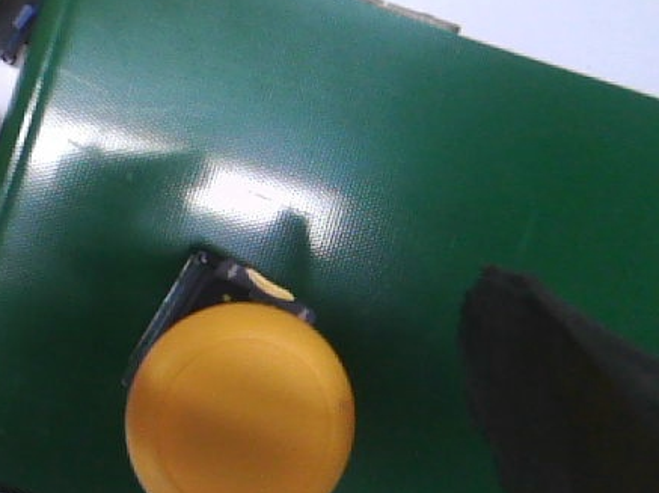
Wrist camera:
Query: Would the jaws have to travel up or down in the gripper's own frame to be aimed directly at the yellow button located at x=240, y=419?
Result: Down
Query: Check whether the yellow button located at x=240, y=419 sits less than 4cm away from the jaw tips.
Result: Yes
